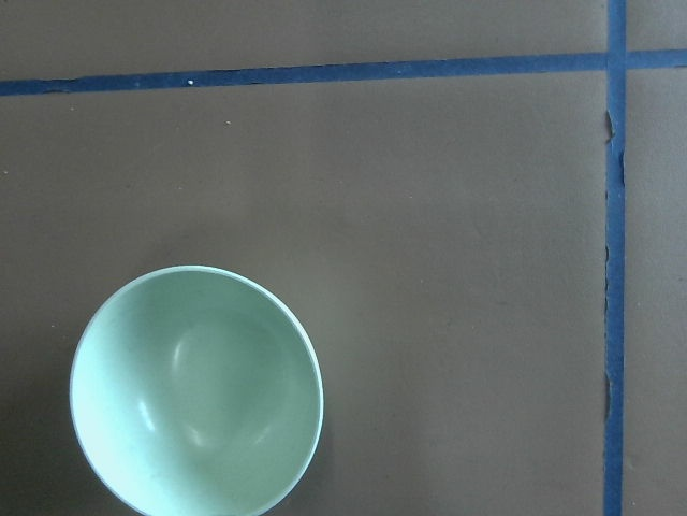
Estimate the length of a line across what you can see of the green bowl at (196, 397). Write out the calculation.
Physical span ≈ 13.5 cm
Opposite edges: (71, 390), (322, 390)
Span in pixels = 322 - 71 = 251 px
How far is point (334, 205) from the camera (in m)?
0.303
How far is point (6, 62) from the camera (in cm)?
32.4
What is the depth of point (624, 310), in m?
0.286
